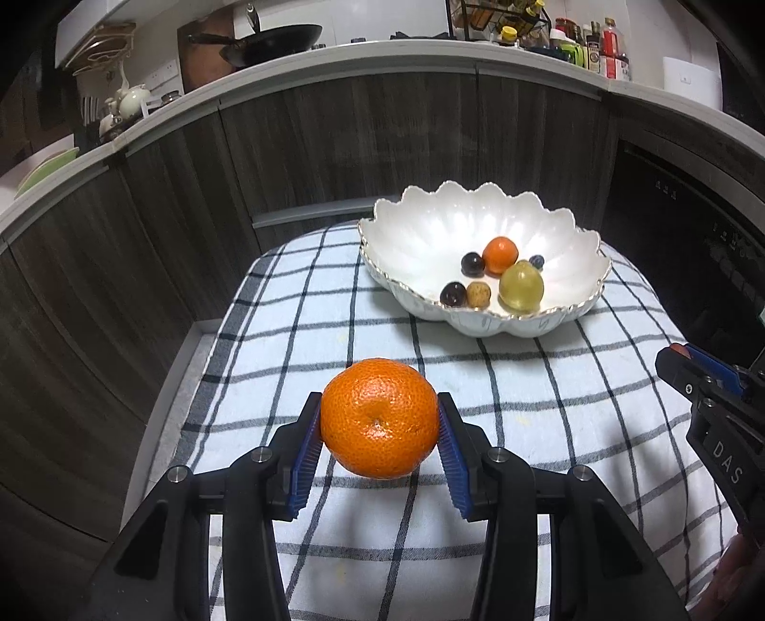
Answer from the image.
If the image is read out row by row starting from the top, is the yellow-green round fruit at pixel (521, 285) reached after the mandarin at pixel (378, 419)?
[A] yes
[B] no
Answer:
[B] no
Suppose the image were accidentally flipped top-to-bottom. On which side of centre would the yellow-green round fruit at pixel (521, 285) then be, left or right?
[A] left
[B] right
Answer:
[B] right
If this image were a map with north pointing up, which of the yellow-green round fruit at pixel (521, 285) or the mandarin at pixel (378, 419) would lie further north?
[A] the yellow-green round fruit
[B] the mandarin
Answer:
[A] the yellow-green round fruit
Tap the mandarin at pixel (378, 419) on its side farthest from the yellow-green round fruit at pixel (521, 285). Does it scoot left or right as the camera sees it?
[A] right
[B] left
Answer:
[A] right
